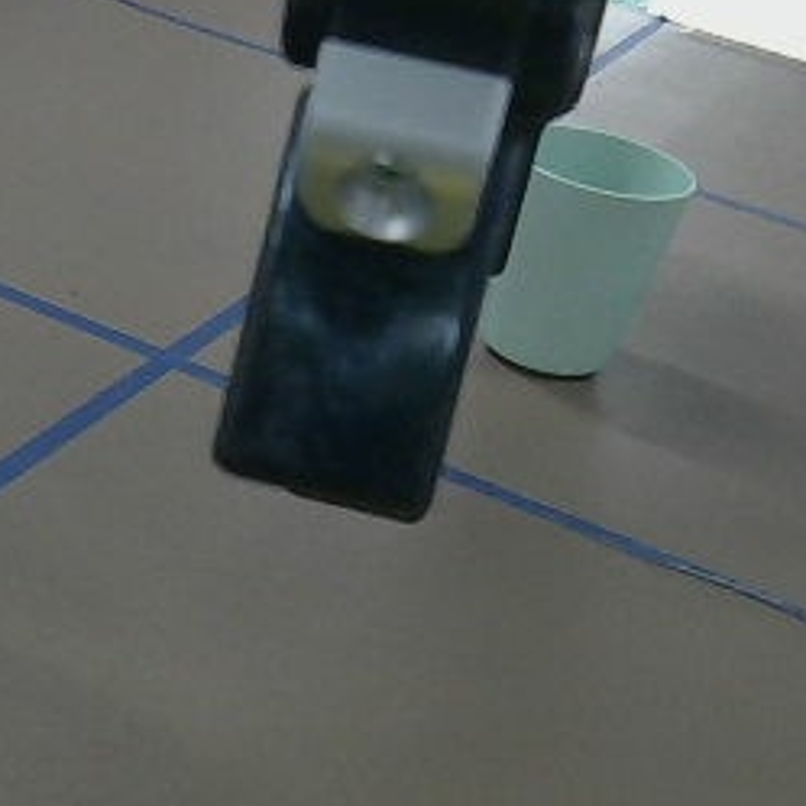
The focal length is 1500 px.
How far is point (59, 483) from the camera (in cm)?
49.2
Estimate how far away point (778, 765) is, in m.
0.439
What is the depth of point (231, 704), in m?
0.418
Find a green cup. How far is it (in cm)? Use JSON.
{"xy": [606, 202], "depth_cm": 56.5}
